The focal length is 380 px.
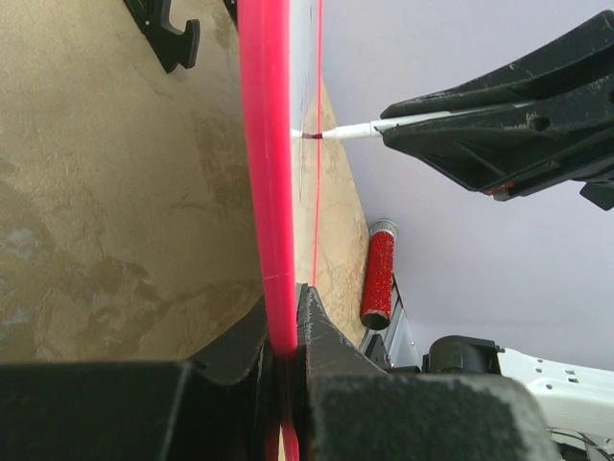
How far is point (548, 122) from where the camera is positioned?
193 millimetres

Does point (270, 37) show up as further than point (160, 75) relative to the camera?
No

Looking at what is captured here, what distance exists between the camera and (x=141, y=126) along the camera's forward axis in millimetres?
231

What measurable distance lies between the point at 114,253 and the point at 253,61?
165 millimetres

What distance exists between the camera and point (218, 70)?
0.33 m

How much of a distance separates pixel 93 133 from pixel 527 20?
60.7 centimetres

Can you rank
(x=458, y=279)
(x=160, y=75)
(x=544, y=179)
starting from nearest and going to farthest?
1. (x=544, y=179)
2. (x=160, y=75)
3. (x=458, y=279)

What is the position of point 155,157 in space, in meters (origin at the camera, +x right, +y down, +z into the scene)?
(-0.100, -0.049, 0.236)

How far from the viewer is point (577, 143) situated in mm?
199

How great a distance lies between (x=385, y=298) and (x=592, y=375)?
245mm

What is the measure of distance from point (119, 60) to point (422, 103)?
185 millimetres

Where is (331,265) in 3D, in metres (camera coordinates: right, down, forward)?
(0.023, 0.040, 0.468)

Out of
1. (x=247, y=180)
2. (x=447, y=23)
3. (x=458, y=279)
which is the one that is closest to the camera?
(x=247, y=180)

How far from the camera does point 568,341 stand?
25.63 inches

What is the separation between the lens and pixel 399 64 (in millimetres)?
607

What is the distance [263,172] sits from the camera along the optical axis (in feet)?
0.23

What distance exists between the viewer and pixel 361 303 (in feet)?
1.75

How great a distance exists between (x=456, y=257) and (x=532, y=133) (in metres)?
0.50

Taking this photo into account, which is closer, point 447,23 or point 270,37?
point 270,37

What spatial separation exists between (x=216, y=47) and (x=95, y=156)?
0.19 meters

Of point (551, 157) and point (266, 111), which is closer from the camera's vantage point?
point (266, 111)

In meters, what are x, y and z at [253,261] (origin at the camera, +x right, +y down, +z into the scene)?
(-0.049, 0.023, 0.309)

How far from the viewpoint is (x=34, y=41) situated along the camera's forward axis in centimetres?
18.0
